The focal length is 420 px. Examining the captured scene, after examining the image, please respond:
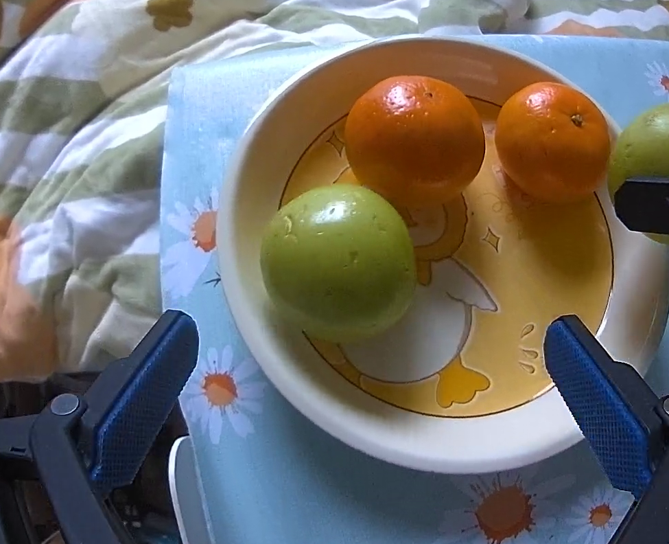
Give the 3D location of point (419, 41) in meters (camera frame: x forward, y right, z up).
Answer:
(0.187, 0.042, 0.115)

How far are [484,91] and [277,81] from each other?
0.12 m

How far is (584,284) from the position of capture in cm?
17.6

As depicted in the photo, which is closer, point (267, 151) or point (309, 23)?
point (267, 151)

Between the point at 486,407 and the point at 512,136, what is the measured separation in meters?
0.12

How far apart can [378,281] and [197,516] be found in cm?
11.3

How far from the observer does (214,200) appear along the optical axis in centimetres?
19.9

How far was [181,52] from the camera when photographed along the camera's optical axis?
1.553ft

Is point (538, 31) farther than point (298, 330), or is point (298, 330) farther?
point (538, 31)

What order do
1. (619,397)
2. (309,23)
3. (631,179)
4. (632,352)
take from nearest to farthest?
(619,397)
(631,179)
(632,352)
(309,23)

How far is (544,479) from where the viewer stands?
0.16 meters

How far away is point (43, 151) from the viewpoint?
423mm

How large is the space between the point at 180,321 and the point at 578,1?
2.506 ft

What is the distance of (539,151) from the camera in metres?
0.16

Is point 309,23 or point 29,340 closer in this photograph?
point 29,340

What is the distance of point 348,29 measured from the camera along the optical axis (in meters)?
0.45

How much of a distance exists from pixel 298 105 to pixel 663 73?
0.968 feet

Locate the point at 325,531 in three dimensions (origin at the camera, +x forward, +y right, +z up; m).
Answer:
(0.152, -0.006, -0.108)

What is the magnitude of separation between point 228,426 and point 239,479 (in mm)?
23

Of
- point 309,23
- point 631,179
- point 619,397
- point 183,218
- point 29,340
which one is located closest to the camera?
point 619,397

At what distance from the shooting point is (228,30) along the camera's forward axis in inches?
18.81

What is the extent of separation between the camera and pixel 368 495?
157 mm

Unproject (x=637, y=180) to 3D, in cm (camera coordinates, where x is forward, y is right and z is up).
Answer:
(11.1, 9.9, 2.6)
